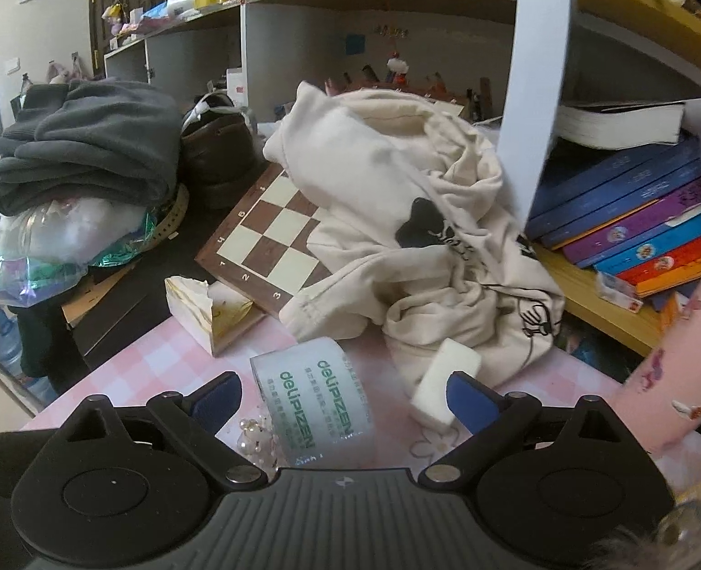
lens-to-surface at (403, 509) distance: 4.7 cm
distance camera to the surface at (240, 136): 30.7 cm
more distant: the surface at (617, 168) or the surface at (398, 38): the surface at (398, 38)
